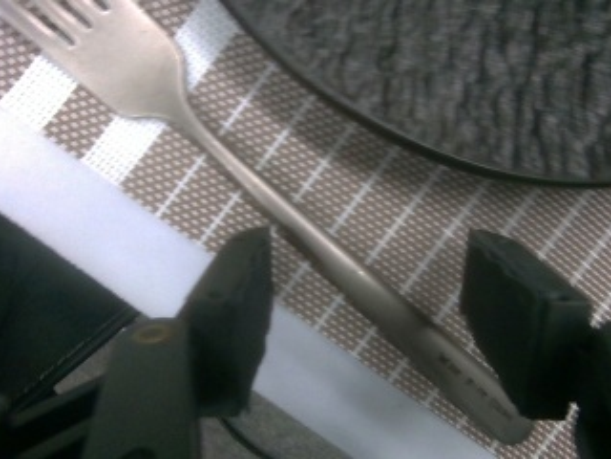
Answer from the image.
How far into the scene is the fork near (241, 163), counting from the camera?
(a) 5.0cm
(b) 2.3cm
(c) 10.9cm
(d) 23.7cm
(c) 10.9cm
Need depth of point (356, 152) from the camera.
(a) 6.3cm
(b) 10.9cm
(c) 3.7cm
(b) 10.9cm
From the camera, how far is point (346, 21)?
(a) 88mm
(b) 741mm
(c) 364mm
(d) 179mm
(a) 88mm
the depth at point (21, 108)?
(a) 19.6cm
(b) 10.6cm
(b) 10.6cm
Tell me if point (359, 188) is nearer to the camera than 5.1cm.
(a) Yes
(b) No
(b) No
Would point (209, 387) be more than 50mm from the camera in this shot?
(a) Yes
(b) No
(a) Yes
